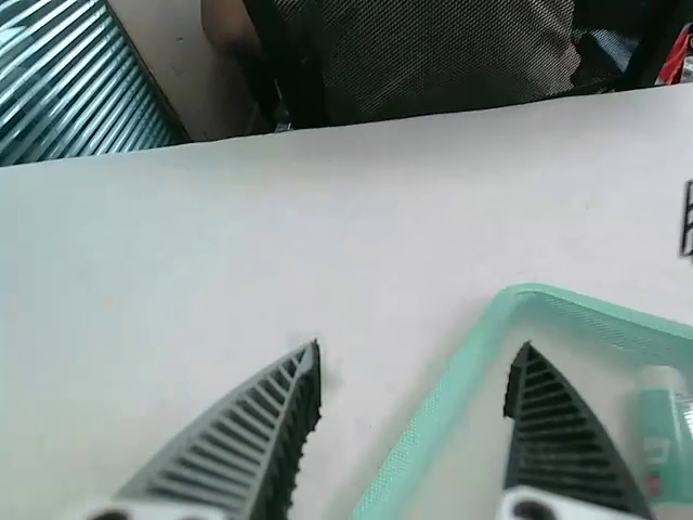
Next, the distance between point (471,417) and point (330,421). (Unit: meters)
Taking depth into account, point (471,417) and point (330,421) are 0.060 metres apart.
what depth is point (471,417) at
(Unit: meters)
Along the camera's viewing axis, point (471,417) is 0.211 metres out.
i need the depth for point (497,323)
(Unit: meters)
From where the picture was taken, point (497,323) is about 0.231 metres away.
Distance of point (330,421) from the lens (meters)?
Measured from the camera, point (330,421) is 0.212 metres away.
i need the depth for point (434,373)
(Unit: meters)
The z-distance from the camera to point (434,373) is 0.222 metres.
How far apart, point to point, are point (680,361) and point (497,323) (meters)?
In the real scene, point (680,361) and point (497,323) are separated by 0.076 metres, point to point.
